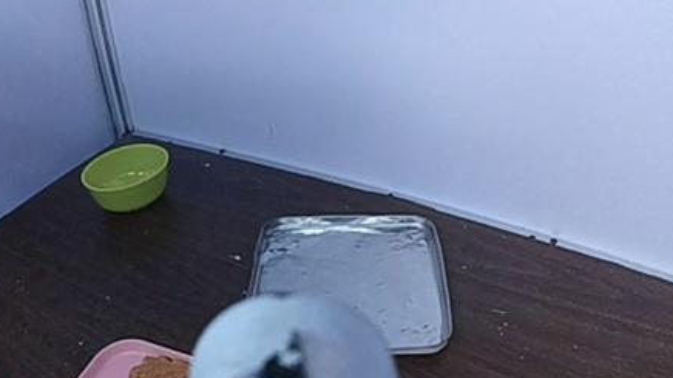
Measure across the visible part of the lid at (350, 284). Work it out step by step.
Physical span ≈ 19.0 cm
Opposite edges: (250, 284), (446, 284)
Apparent span = 446 - 250 = 196 px
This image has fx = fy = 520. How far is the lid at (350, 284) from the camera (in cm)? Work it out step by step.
Distance from the camera = focal length × physical span / apparent span = 520 × 19.0 / 196 = 50.4 cm
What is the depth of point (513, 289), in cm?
48.6
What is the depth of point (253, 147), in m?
0.73
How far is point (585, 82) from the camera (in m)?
0.45
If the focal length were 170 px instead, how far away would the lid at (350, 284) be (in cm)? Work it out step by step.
Distance from the camera = focal length × physical span / apparent span = 170 × 19.0 / 196 = 16.5 cm
